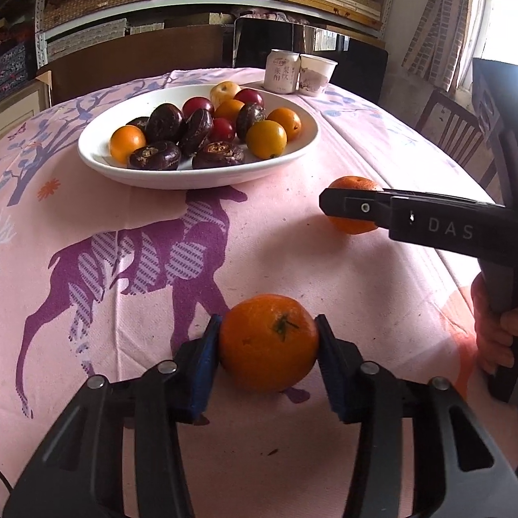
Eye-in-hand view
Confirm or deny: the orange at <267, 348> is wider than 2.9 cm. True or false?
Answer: true
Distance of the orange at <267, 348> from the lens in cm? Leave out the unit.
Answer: 9
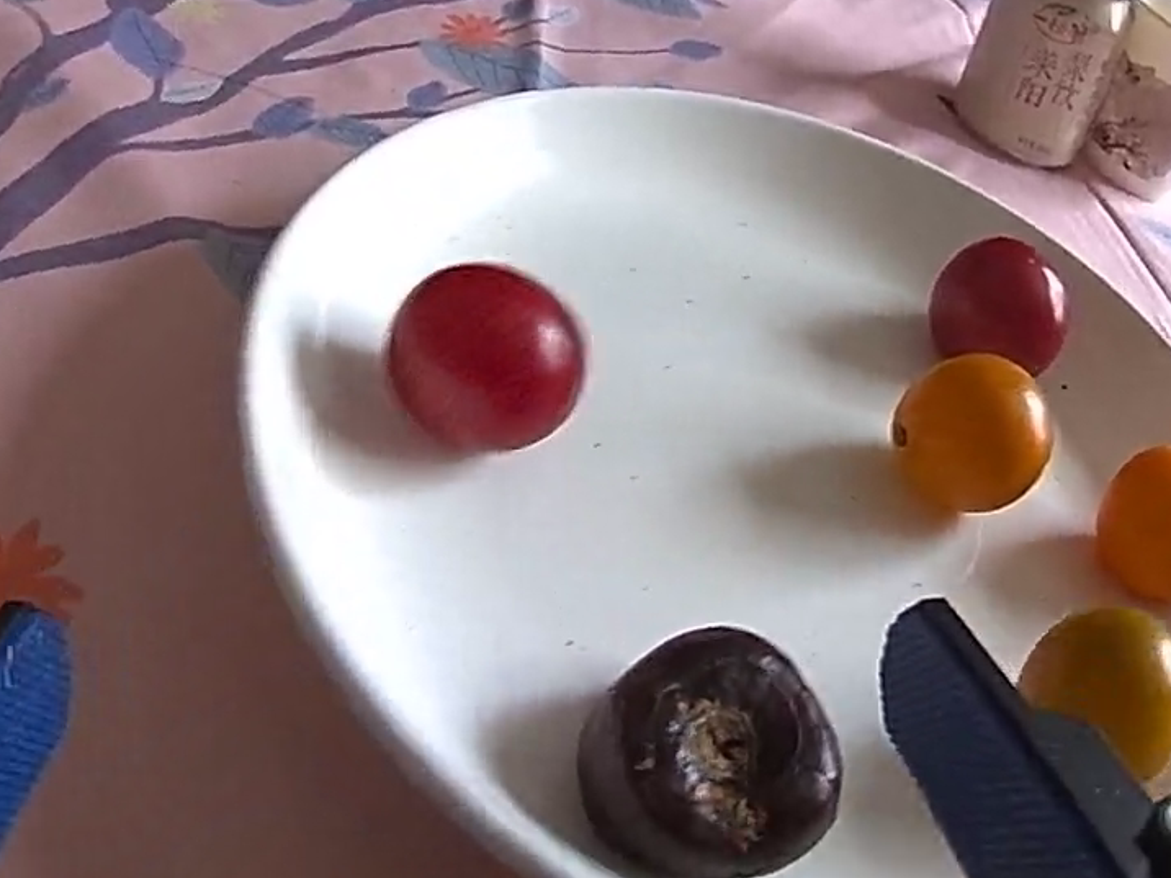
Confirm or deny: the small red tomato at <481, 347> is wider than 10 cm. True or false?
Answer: false
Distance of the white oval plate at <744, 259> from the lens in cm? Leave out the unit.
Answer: 28
